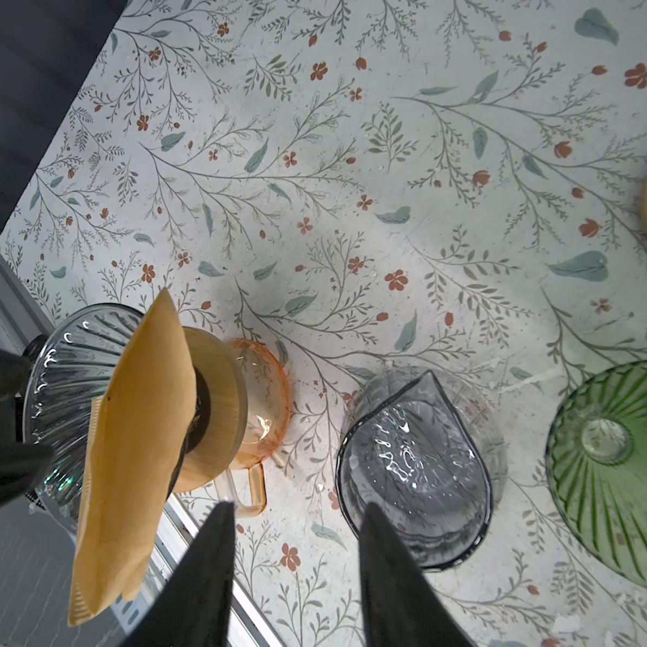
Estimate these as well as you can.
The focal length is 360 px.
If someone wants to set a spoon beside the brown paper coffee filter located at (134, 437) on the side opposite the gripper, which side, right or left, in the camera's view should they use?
left

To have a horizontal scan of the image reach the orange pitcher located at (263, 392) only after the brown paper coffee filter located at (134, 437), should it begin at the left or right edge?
left

